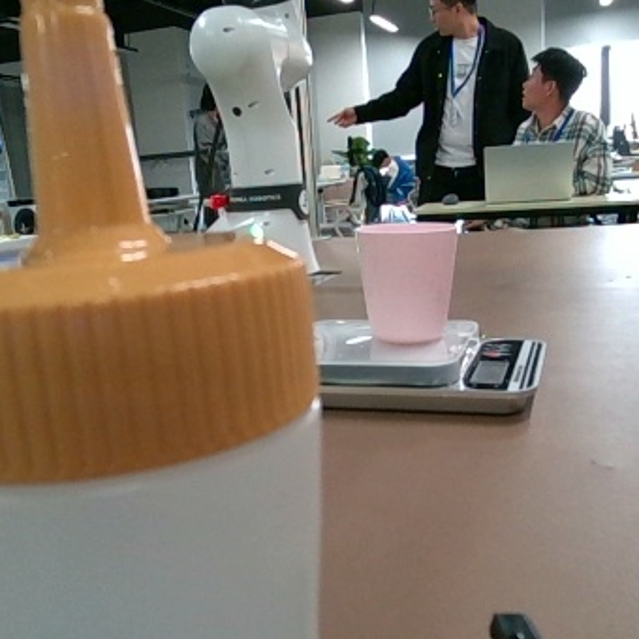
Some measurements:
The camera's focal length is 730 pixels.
Operator: Tell me the width of the pink cup located at (408, 260) in the real world. [mm]
Robot: 65
Operator: How far away does the pink cup located at (408, 260) sit from the point where this was shot? [mm]
Robot: 513
Operator: For my depth test, please say which of the bottle located at (104, 405) and the scale located at (463, 373) is the farther object.
Robot: scale
